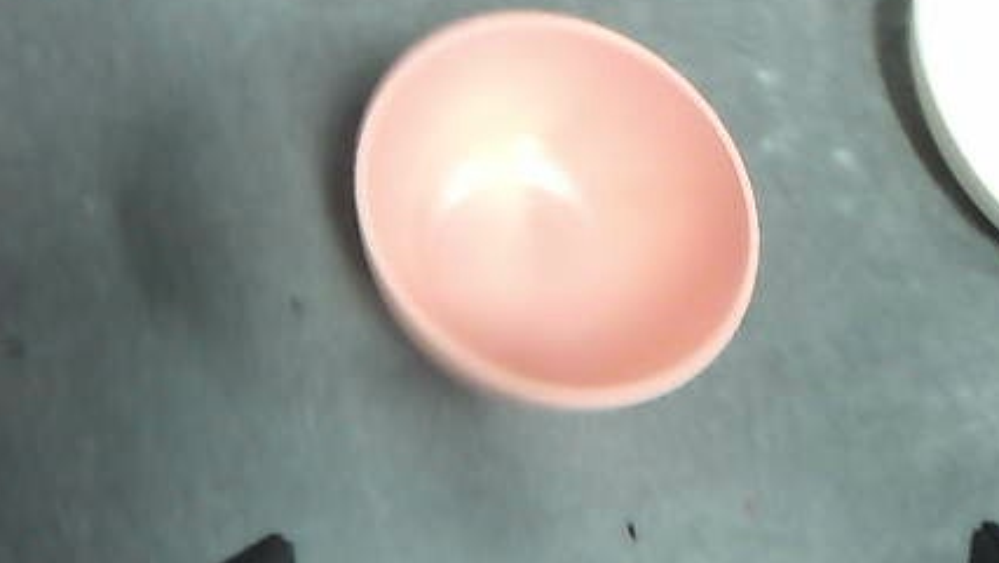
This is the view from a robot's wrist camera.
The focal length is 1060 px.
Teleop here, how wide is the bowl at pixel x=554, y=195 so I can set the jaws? ~0.119 metres
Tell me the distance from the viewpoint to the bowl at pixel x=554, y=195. ~0.355 metres
